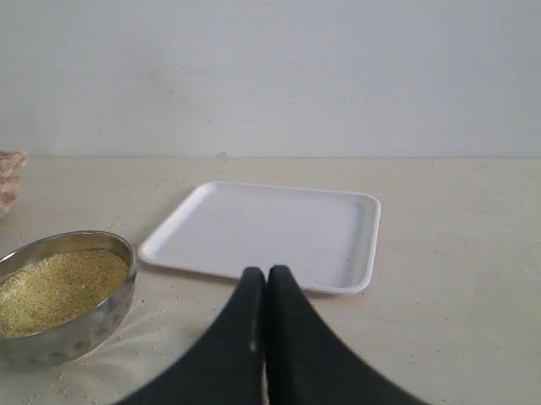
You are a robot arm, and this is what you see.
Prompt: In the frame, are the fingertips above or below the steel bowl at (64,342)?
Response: above

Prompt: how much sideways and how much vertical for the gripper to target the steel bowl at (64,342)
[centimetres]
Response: left: 15.1 / down: 15.0

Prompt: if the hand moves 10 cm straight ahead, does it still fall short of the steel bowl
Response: yes

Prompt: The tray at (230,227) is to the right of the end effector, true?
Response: no

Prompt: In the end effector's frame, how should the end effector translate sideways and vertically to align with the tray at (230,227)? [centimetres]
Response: left: 4.4 / down: 16.1

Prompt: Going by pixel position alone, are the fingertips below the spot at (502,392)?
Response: no

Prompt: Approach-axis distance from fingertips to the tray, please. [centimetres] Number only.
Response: 37.1

